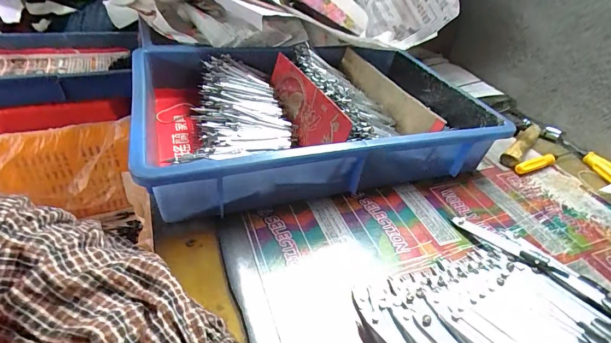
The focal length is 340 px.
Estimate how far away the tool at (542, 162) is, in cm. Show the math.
Opposite edges: (514, 172), (571, 152)
Actual size parallel to the image plane ≈ 8.8 cm
Apparent size = sqrt((571 - 514)^2 + (172 - 152)^2) = 60 px
Depth = focal length * actual size / apparent size = 340 * 8.8 / 60 = 49.9 cm
